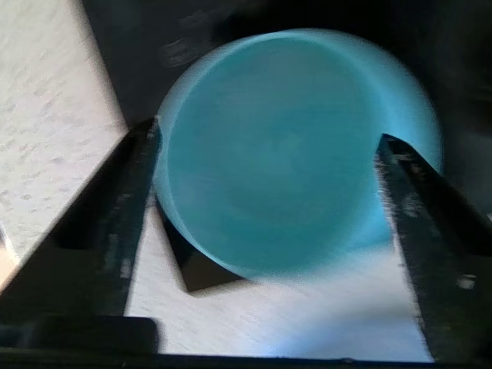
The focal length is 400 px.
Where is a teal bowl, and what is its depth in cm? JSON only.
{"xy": [282, 106], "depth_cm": 23.2}
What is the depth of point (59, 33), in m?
0.227
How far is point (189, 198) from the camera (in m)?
0.239
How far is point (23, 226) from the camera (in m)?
0.261
